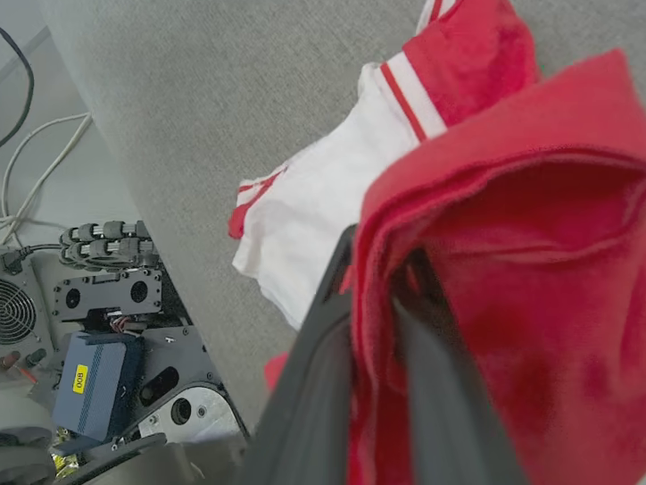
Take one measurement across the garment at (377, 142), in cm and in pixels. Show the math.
Real size ≈ 17.8 cm
Edge pixels: (250, 276), (510, 4)
Size in the image = √((510 − 250)² + (276 − 4)²) = 376 px
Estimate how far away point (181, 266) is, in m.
0.254
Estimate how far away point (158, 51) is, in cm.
28.9
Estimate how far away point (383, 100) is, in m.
0.188
